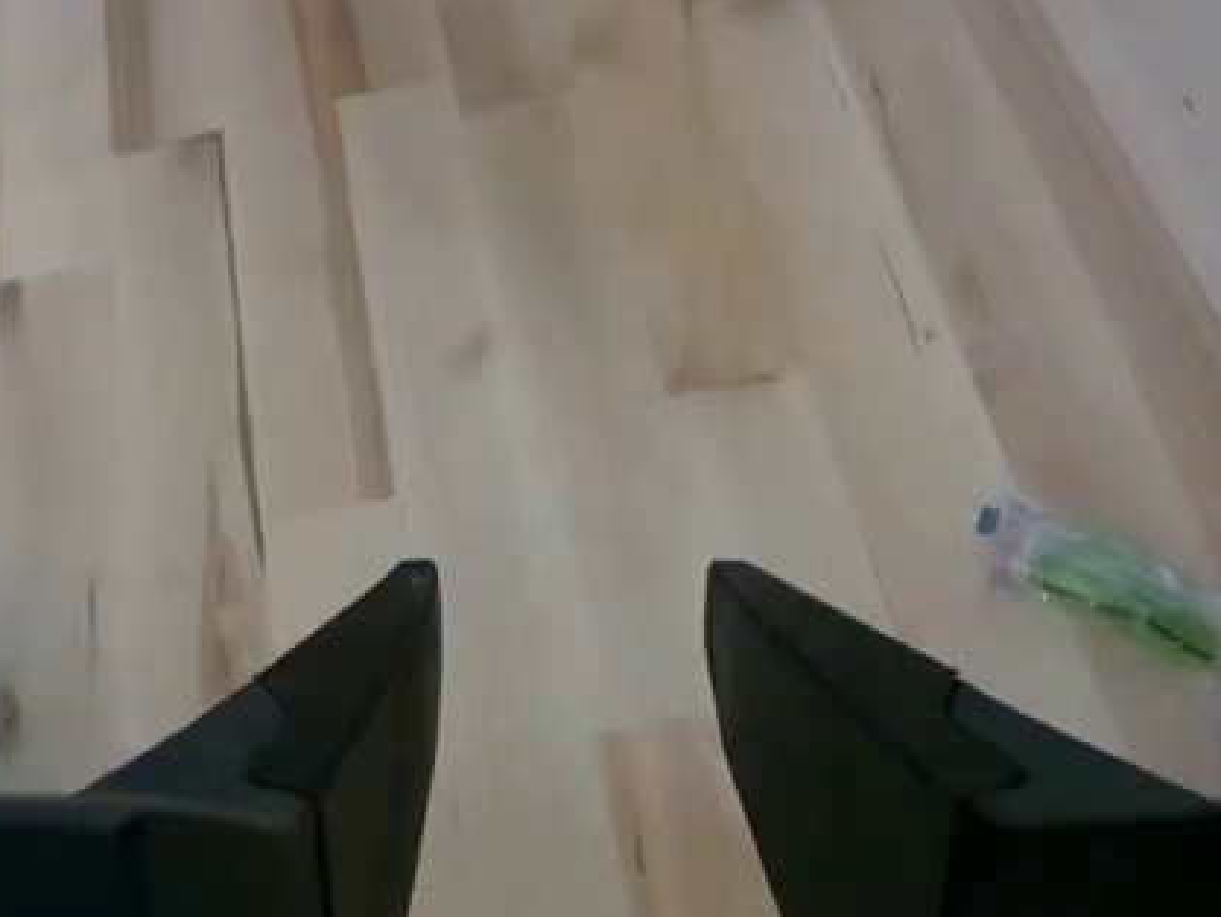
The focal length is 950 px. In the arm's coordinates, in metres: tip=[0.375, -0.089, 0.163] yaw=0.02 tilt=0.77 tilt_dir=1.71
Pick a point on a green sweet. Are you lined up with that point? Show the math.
Green sweet: pixel (1114, 579)
Where the gripper would land, going straight down: (601, 744)
Error right in the picture: about 0.140 m
Error up in the picture: about 0.039 m
Picture right, in the arm's axes = (cos(yaw), sin(yaw)) = (cos(0.02), sin(0.02)) = (1.000, 0.020)
Picture up, in the arm's axes = (-sin(yaw), cos(yaw)) = (-0.020, 1.000)
Move = error right * picture right + error up * picture up = 0.140 * (1.000, 0.020) + 0.039 * (-0.020, 1.000) = (0.139, 0.042) m
Target = tip + move = (0.375, -0.089) + (0.139, 0.042) = (0.514, -0.047) m
Length of the move = sqrt(0.139^2 + 0.042^2) = 0.145 m
Lined up (within 0.02 m)? 0.145 >= 0.02, so no
